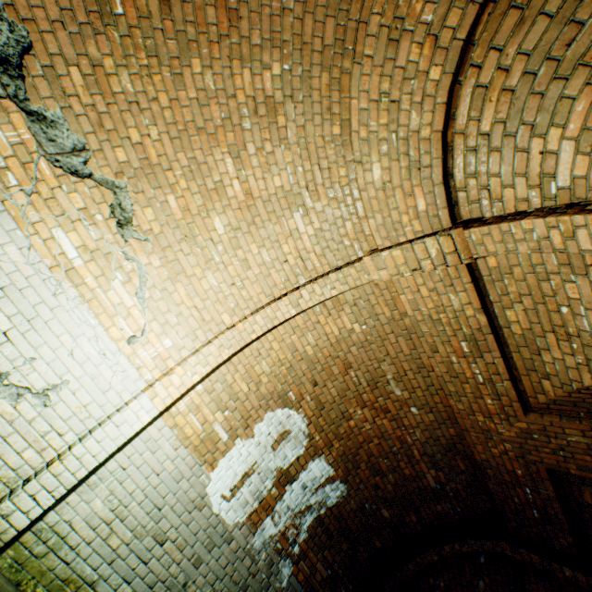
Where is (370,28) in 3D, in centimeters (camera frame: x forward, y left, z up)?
(237, -60, 215)

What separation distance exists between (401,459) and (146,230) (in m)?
4.93

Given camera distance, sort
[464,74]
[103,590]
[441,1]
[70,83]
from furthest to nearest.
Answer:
[103,590]
[70,83]
[464,74]
[441,1]

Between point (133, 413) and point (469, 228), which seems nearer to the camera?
point (469, 228)

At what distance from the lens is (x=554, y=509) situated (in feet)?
12.5

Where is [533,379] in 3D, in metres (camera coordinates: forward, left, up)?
(3.15, -2.53, -0.89)

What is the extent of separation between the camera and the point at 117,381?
312 centimetres

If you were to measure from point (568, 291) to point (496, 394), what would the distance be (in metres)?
1.58

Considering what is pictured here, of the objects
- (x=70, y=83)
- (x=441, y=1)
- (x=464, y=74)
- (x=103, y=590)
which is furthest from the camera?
(x=103, y=590)

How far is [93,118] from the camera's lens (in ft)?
8.96

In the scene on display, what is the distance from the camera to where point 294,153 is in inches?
129

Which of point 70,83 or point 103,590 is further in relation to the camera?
point 103,590

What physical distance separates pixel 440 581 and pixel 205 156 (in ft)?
25.2

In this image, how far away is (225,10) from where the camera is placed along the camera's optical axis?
2.61m

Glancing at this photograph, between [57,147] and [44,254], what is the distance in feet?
3.17

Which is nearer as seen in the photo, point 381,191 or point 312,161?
point 381,191

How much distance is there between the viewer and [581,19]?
67.5 inches

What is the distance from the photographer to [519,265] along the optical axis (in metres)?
2.61

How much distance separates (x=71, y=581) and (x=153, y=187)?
3846 millimetres

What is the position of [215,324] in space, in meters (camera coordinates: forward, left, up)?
(3.79, 1.02, -0.36)

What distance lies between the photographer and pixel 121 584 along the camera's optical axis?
2932 mm

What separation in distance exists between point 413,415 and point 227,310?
3131 mm

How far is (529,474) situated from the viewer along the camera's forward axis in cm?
376
